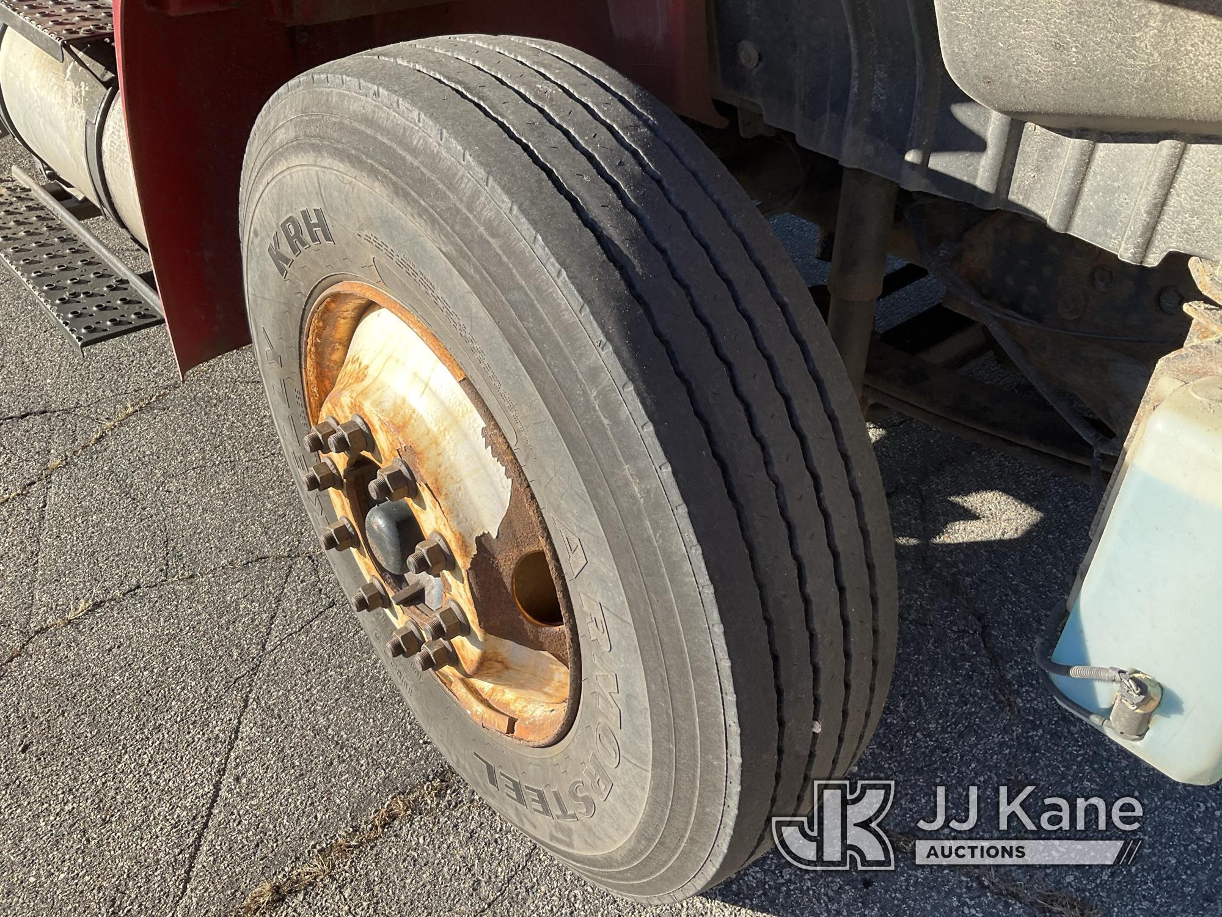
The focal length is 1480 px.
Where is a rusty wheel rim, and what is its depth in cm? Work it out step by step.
Location: (448, 508)
Endpoints: (338, 285), (547, 743)
Size in the image = sqrt((547 - 338)**2 + (743 - 285)**2) = 503 px
Physical size ~ 60.5 cm
Depth = focal length * physical size / size in the image = 1480 * 60.5 / 503 = 178.0 cm
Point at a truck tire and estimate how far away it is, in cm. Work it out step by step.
Location: (595, 439)
Endpoints: (387, 47), (766, 848)
Size in the image = sqrt((766 - 387)**2 + (848 - 47)**2) = 886 px
Physical size ~ 92.4 cm
Depth = focal length * physical size / size in the image = 1480 * 92.4 / 886 = 154.3 cm
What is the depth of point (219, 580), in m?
2.460
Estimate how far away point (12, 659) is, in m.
2.334
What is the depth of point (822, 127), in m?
1.623
